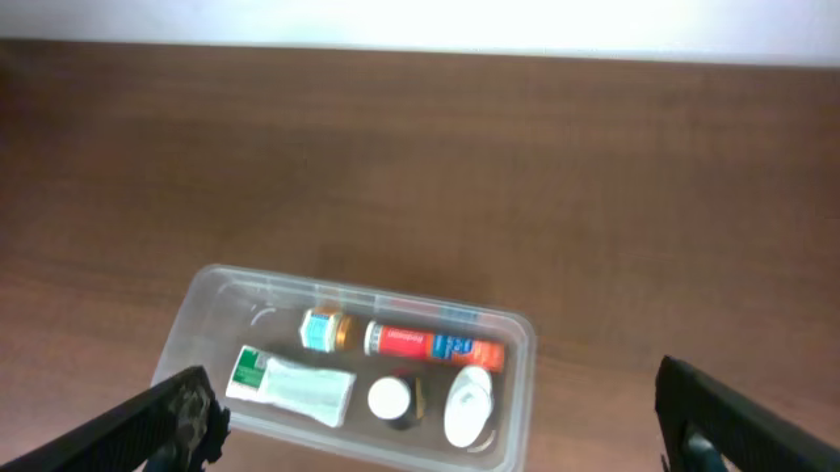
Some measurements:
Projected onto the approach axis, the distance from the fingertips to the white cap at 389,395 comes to 18 cm.
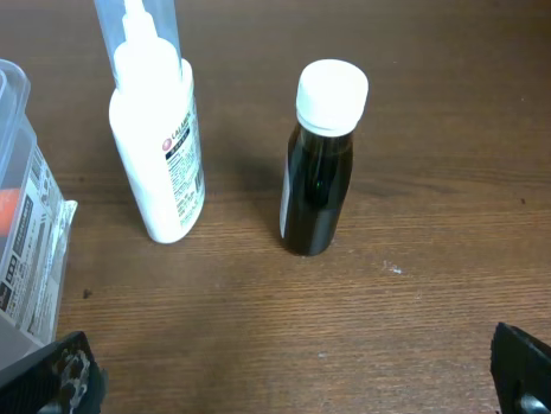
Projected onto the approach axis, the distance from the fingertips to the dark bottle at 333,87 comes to 10 cm.
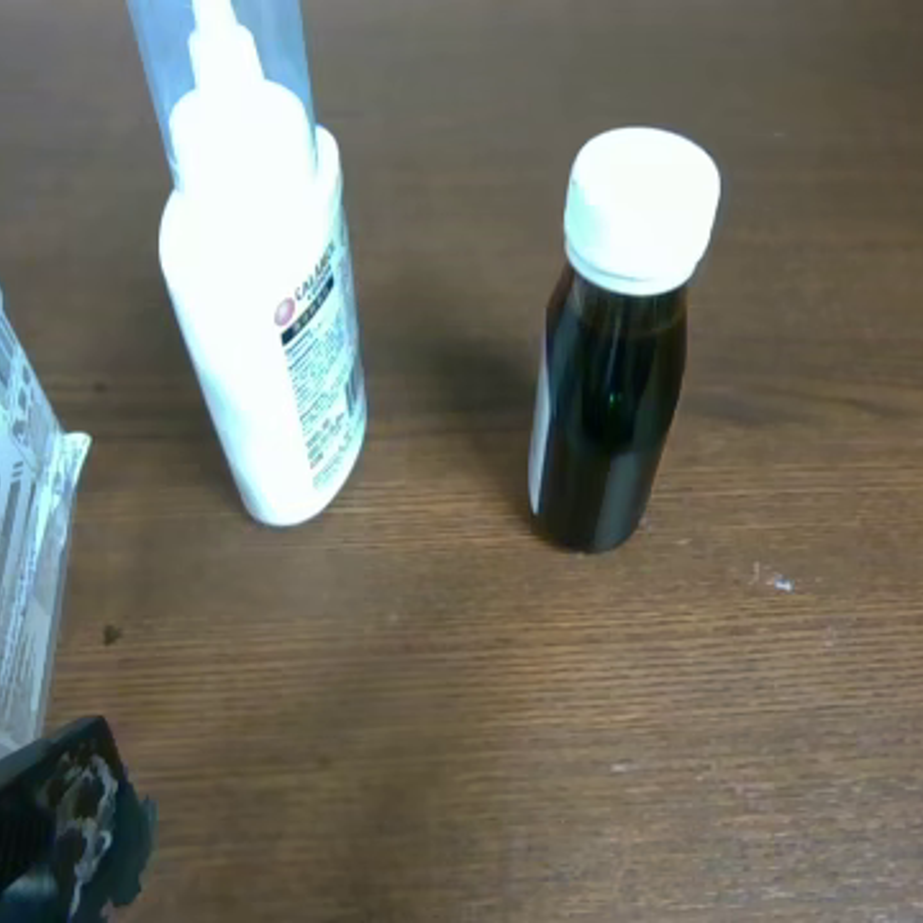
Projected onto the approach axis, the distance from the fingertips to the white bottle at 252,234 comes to 10 cm.
